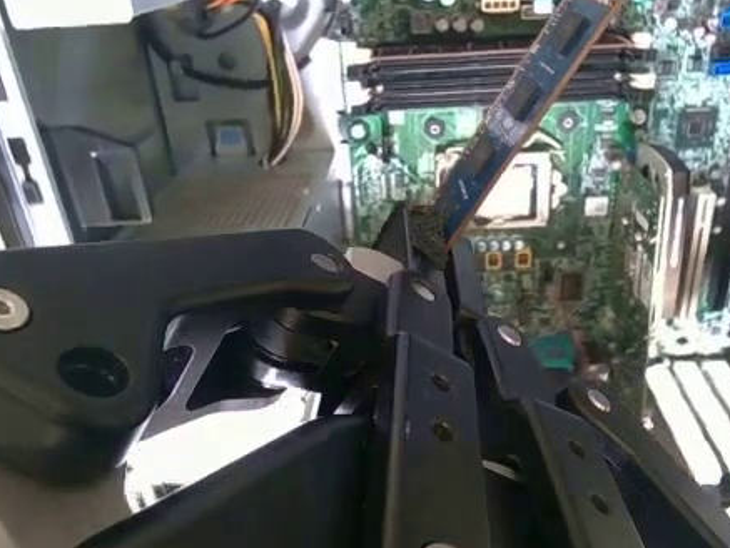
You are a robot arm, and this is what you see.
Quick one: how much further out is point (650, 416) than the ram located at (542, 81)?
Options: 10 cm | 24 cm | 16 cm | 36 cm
24 cm
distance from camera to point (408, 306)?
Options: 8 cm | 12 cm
12 cm
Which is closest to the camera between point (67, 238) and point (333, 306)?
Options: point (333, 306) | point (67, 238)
point (333, 306)
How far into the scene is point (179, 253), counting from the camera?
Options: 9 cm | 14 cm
9 cm
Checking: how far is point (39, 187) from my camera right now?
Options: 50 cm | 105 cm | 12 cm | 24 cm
24 cm
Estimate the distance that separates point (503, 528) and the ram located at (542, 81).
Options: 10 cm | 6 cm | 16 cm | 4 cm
10 cm
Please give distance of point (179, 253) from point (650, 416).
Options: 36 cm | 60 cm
36 cm
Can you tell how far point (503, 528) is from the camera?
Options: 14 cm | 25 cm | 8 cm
8 cm
